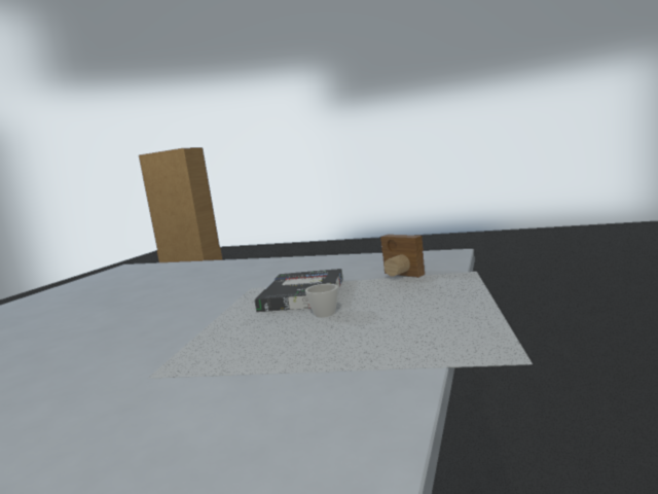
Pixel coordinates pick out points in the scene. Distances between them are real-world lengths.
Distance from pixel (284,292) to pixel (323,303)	11 cm
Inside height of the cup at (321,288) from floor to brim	4 cm
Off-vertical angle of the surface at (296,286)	90°
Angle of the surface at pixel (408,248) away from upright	0°
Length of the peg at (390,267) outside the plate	4 cm
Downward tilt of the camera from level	11°
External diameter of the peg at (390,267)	3 cm
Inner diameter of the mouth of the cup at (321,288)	4 cm
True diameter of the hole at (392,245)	2 cm
